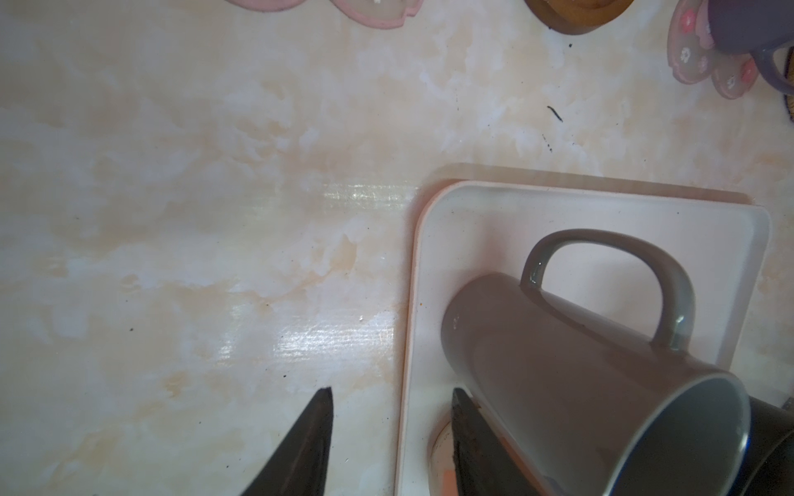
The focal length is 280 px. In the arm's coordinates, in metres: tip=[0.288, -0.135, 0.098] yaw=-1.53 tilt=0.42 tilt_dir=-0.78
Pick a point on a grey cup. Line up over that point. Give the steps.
Grey cup: pixel (621, 417)
Going straight down, the gripper lands at: (351, 303)
Error right in the image ≈ 0.071 m
Error up in the image ≈ -0.004 m
Image right, in the arm's axes = (cos(yaw), sin(yaw)) = (cos(-1.53), sin(-1.53)) = (0.041, -0.999)
Image up, in the arm's axes = (-sin(yaw), cos(yaw)) = (0.999, 0.041)
Move = error right × image right + error up × image up = 0.071 × (0.041, -0.999) + (-0.004) × (0.999, 0.041) = (-0.001, -0.071) m
Target = tip + move = (0.288, -0.135) + (-0.001, -0.071) = (0.287, -0.206) m
Length of the move = √((-0.001)² + (-0.071)²) = 0.071 m
Lined up to begin with (within 0.02 m)? 0.071 ≥ 0.02, so no
